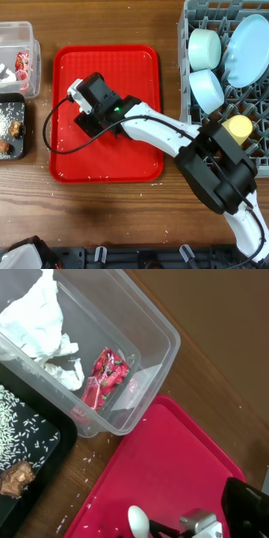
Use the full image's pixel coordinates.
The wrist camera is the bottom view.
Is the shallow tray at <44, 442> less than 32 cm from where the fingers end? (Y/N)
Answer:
Y
